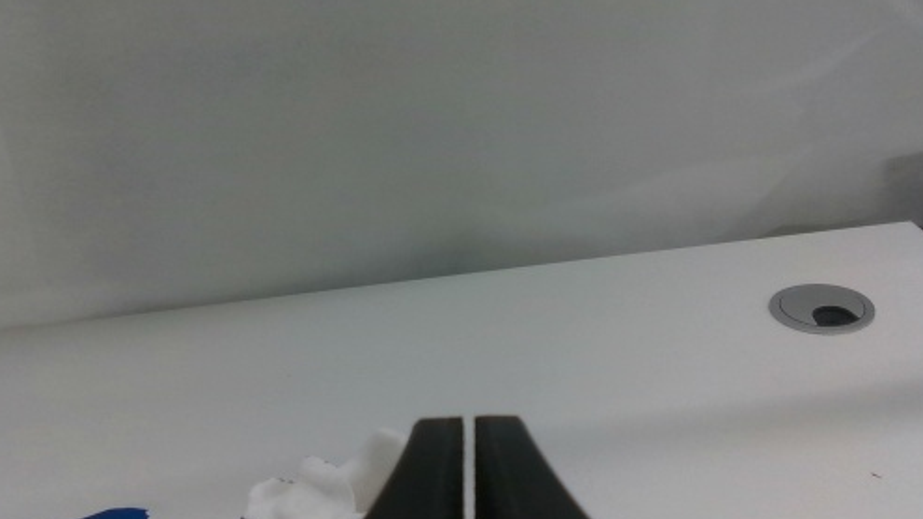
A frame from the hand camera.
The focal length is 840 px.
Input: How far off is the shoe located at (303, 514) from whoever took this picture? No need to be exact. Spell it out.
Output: two hundred eighty-eight millimetres
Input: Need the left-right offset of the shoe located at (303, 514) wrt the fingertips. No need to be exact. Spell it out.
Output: left: fifty-three millimetres
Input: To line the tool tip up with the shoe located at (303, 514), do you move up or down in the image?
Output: down
